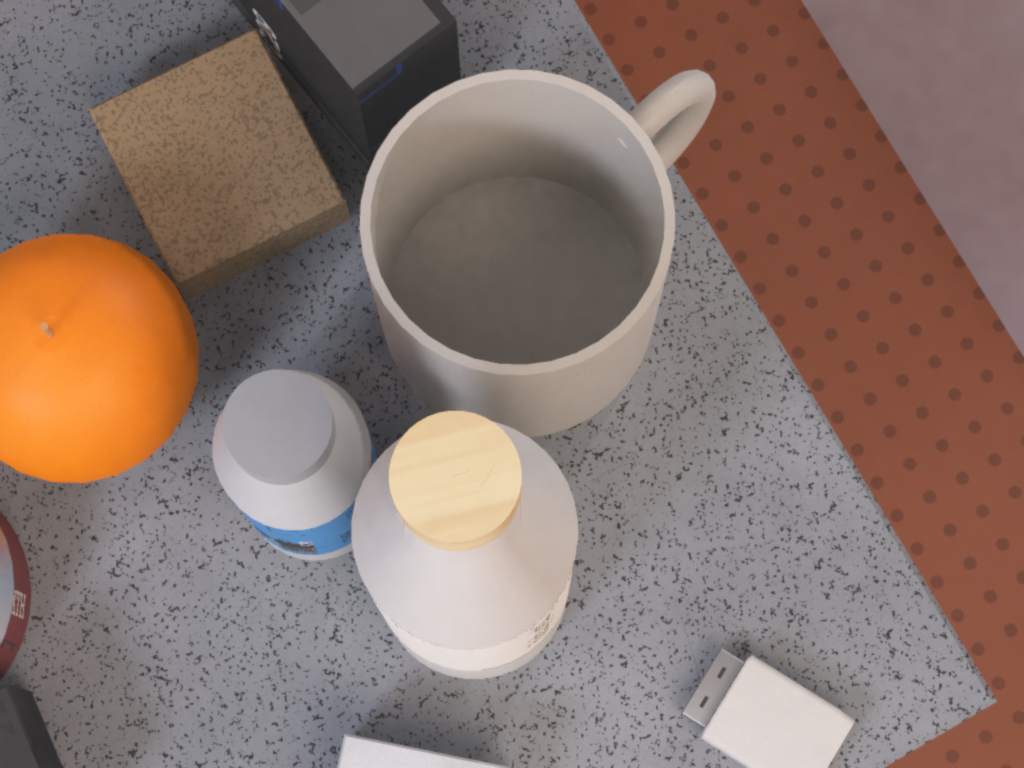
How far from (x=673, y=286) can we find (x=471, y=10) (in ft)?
0.383

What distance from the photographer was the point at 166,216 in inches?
29.78

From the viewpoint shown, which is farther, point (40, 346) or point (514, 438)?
point (40, 346)

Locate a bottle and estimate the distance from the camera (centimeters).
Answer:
(294,460), 63.9 centimeters

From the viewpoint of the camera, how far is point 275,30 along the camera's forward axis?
752mm

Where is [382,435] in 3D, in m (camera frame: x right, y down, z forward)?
(-0.042, 0.017, 0.768)

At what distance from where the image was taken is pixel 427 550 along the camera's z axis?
22.08 inches

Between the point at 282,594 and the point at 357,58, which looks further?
the point at 282,594

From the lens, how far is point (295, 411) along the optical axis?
64.2 centimetres

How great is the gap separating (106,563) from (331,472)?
13.1 centimetres

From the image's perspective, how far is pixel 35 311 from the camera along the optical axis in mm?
703

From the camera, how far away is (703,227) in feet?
2.563

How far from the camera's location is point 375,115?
72.5cm

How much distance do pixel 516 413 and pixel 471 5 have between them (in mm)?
155

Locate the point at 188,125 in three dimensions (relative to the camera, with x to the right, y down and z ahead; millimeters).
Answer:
(-104, -83, 762)

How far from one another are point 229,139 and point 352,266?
0.058 m

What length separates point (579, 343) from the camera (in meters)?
0.770

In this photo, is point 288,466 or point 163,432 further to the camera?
point 163,432
